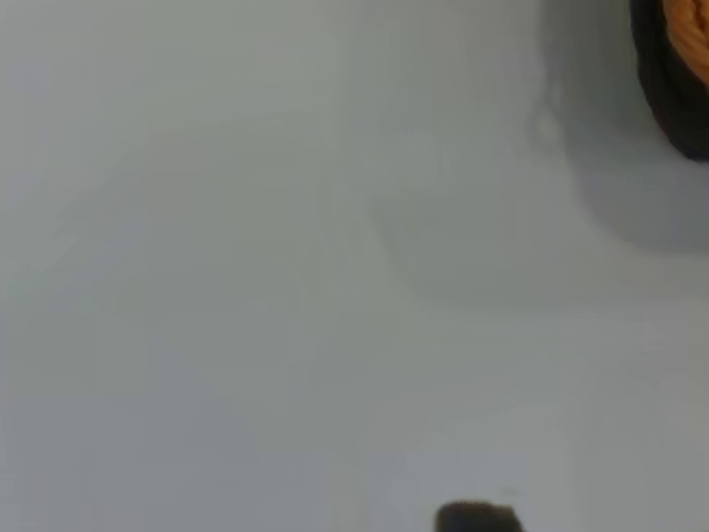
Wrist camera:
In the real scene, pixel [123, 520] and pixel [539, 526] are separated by 16.5 centimeters, point to point.
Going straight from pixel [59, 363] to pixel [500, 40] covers 24.3 centimeters.
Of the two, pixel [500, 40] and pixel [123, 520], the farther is pixel [500, 40].
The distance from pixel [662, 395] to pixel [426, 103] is 16.3 centimeters.
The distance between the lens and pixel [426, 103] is 59.6 centimeters.
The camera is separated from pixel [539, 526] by 53.1 centimeters.
